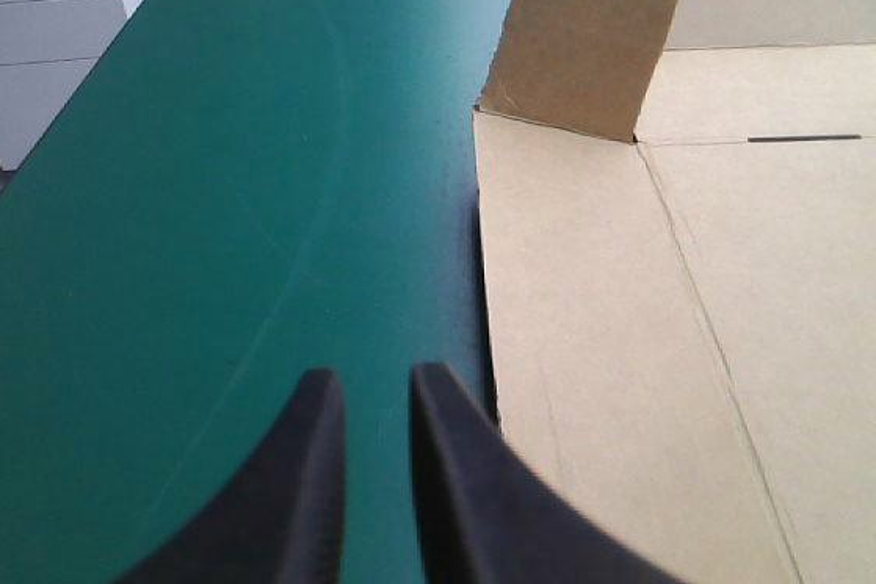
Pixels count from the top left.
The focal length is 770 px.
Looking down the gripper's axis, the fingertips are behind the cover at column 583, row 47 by 12.7 in.
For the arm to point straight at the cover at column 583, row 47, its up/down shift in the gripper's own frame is 0.4 in up.
